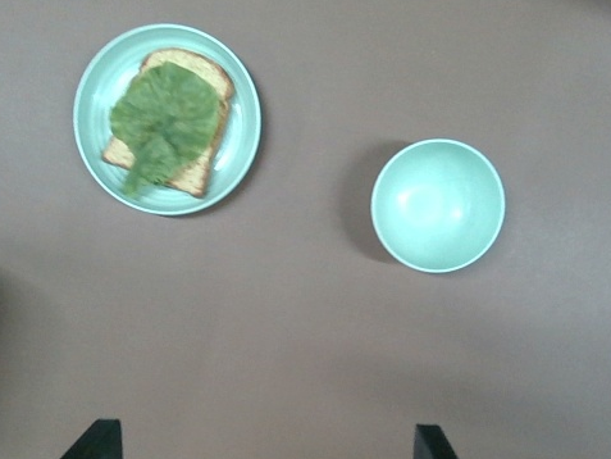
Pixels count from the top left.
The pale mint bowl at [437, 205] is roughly 13.7 centimeters across.
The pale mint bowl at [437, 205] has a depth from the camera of 55.0 centimeters.
